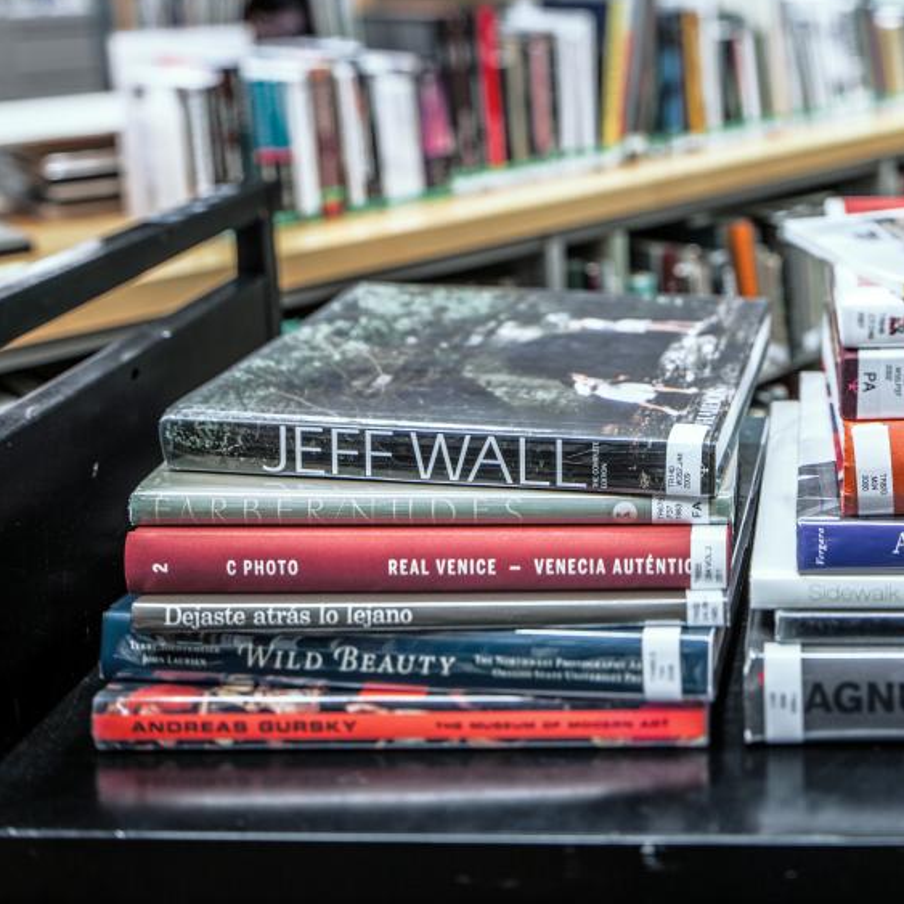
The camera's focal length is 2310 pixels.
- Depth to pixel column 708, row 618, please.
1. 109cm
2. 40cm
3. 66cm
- 1.
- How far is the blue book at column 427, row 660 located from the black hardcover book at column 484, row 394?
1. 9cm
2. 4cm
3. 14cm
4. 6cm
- 3.
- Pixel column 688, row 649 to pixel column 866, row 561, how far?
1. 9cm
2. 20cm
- 1.
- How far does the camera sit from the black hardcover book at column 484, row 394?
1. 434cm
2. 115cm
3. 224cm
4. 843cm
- 2.
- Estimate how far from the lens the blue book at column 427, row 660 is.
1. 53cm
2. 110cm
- 2.
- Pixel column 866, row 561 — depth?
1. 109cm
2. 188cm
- 1.
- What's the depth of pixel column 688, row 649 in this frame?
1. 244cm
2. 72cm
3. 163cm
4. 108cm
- 4.
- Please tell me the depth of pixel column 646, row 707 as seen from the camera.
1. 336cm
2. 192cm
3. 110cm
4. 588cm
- 3.
